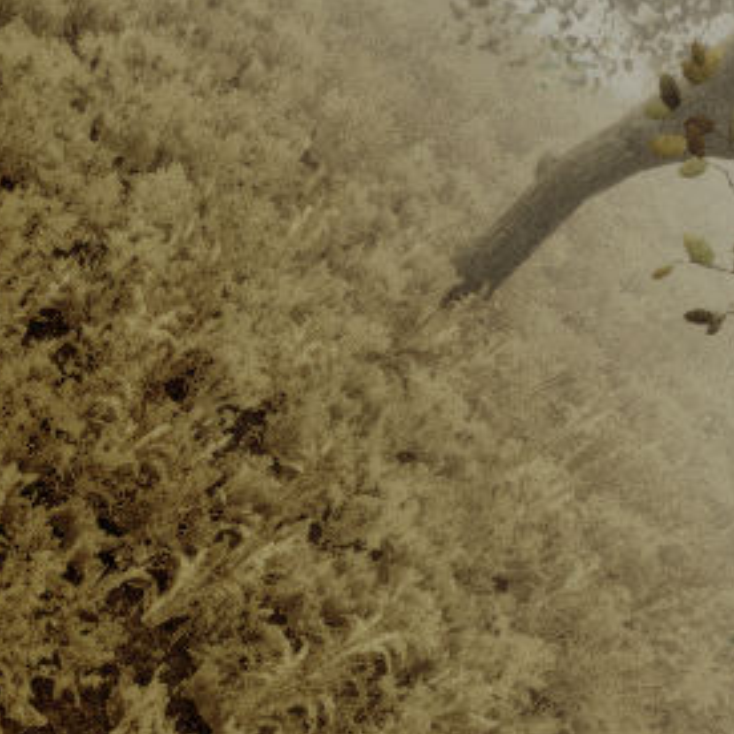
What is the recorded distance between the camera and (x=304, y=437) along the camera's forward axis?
4824 millimetres

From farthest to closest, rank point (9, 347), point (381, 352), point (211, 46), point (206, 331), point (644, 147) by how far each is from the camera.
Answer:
point (211, 46)
point (644, 147)
point (381, 352)
point (206, 331)
point (9, 347)

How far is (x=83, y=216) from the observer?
4.87m

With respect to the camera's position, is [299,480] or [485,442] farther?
[485,442]

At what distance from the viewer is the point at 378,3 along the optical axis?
32.2 ft

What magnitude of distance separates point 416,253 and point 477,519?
2.52 meters

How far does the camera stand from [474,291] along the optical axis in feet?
23.4

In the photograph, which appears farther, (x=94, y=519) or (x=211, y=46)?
(x=211, y=46)

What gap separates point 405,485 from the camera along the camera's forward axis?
16.7 ft

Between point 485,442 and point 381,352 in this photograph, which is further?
point 485,442

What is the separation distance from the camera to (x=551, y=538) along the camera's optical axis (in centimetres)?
604

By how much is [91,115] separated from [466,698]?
4.17 metres

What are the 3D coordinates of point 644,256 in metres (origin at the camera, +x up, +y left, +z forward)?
(1.18, -3.08, 10.36)

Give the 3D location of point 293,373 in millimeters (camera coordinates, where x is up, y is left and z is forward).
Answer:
(-58, 445, 4971)

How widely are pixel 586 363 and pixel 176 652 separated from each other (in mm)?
5749

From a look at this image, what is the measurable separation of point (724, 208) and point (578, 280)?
27.8 feet

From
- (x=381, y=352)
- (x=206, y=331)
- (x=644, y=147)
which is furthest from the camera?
(x=644, y=147)

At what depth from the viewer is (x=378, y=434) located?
5216mm

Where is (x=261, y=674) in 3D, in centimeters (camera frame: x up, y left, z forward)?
(-129, 44, 340)

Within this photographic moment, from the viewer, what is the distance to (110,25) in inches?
261

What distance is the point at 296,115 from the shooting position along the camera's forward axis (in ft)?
24.8

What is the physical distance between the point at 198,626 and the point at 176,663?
20 centimetres

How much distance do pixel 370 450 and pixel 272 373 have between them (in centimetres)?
75
